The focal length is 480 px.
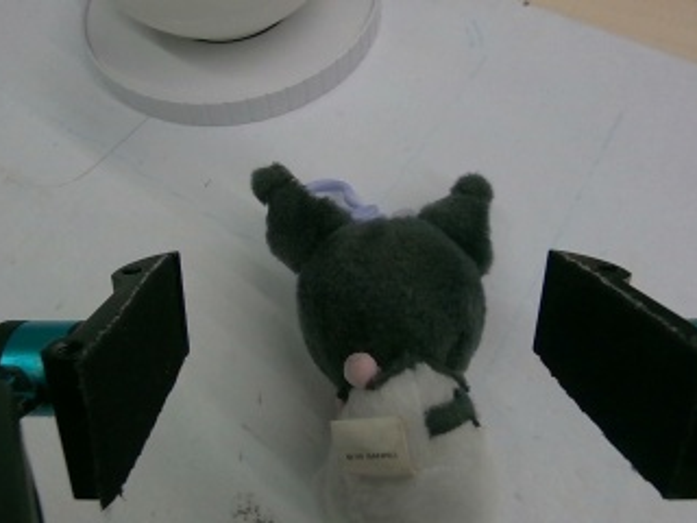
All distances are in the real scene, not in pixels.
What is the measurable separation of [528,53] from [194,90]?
0.570 feet

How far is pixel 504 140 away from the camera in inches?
9.08

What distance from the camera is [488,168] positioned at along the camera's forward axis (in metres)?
0.224

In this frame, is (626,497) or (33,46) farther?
(33,46)

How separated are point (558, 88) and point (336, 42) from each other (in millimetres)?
114

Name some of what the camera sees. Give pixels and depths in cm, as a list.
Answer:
- plush toy (390, 327): 13.7 cm

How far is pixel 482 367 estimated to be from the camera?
0.184 m

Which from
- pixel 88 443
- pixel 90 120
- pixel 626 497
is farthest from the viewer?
pixel 90 120

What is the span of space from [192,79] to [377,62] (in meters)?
0.097

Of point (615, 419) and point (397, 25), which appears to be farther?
point (397, 25)

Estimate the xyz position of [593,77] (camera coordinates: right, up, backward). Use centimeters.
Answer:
(12.3, 9.3, -24.8)

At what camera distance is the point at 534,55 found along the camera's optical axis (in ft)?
0.836

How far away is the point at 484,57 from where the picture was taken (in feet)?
0.835

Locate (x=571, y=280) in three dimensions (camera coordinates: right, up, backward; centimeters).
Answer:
(4.3, -0.4, -9.6)

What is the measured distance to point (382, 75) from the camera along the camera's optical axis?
0.817ft

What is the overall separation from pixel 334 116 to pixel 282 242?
9.7 centimetres

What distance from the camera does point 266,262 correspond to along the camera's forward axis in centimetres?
20.1

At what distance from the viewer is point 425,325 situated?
0.140 metres
